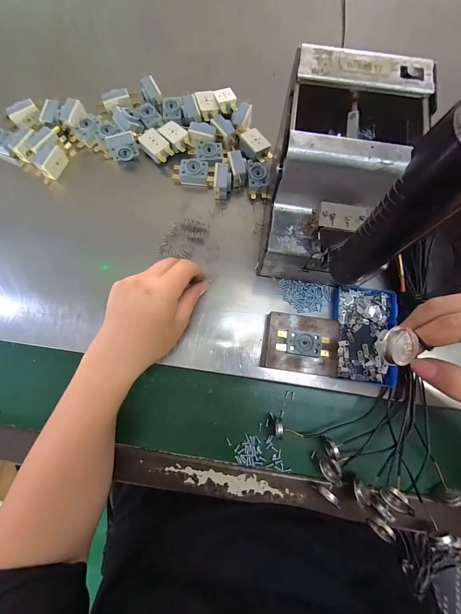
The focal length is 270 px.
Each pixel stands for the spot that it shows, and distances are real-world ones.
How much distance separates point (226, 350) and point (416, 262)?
0.250m

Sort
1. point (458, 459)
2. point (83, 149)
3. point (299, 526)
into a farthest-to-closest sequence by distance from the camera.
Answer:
point (83, 149) → point (458, 459) → point (299, 526)

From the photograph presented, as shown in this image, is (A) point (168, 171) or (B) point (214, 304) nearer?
(B) point (214, 304)

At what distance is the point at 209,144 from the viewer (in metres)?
0.366

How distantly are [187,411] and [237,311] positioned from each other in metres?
0.141

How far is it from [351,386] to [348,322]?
76 mm

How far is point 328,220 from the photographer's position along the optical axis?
24.8 centimetres

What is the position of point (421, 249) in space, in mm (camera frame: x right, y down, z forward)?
(222, -68, 310)

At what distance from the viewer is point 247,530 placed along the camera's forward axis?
294 millimetres

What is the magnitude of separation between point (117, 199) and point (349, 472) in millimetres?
465

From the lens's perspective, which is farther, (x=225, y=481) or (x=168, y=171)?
(x=168, y=171)

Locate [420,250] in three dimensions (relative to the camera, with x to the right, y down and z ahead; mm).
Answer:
(222, -66, 311)

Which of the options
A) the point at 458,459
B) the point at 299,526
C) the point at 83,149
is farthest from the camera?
the point at 83,149

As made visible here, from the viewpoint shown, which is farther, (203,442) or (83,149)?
(83,149)

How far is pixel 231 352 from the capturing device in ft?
1.061

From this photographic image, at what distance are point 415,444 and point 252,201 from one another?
0.369 metres

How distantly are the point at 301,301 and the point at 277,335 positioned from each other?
2.49 inches

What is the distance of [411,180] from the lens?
0.464 feet

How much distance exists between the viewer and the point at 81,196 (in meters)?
0.377

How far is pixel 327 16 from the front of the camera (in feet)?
1.426

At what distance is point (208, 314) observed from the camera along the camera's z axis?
339 mm

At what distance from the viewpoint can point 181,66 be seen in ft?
1.592

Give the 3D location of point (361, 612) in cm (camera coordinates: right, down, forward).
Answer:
(10.9, 25.4, 22.1)
